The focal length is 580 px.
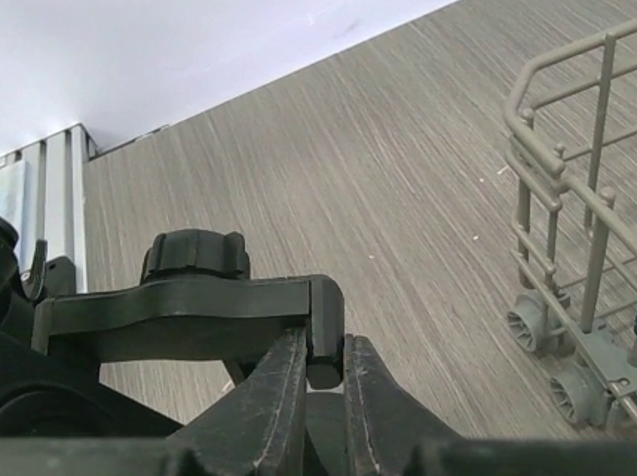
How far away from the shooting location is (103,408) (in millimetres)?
141

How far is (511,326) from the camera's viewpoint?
331mm

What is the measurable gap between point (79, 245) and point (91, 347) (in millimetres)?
385

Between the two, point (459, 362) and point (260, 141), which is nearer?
point (459, 362)

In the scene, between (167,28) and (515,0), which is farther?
(167,28)

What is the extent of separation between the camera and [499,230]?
394 millimetres

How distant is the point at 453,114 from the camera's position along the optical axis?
486mm

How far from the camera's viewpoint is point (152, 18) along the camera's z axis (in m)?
0.60

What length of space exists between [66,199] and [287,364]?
51.3cm

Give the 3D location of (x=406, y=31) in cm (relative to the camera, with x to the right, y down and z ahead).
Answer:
(8.7, -20.4, 59.0)

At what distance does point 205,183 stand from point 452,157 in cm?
21.5

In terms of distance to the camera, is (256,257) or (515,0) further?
(515,0)

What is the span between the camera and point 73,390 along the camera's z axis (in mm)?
135

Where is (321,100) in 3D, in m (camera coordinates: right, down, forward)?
(0.003, -0.128, 0.554)

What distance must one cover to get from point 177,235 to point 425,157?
0.33 m

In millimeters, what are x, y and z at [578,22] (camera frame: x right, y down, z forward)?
(231, -191, 521)

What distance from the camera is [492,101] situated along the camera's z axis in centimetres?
48.3

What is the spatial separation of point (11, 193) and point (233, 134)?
24.1 cm

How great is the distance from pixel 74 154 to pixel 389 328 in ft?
1.36

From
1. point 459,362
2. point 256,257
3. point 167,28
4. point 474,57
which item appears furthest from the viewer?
point 167,28

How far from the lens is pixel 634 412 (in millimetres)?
217

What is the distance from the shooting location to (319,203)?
461 mm

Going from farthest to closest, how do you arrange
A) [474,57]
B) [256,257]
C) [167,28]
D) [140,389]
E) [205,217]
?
[167,28] → [474,57] → [205,217] → [256,257] → [140,389]
